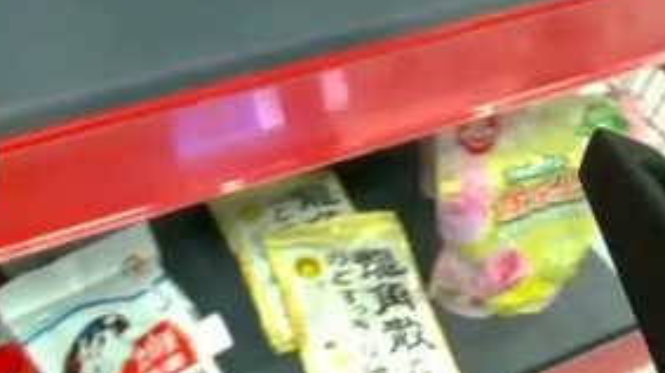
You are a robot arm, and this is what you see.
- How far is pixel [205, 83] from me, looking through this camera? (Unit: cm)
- 26.6 cm
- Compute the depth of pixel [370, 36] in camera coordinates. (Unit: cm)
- 29.1 cm
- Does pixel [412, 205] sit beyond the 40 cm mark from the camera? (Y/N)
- Y
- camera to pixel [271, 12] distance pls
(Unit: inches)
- 11.5 in
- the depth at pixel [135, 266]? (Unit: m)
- 0.641 m
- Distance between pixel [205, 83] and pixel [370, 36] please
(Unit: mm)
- 66 mm
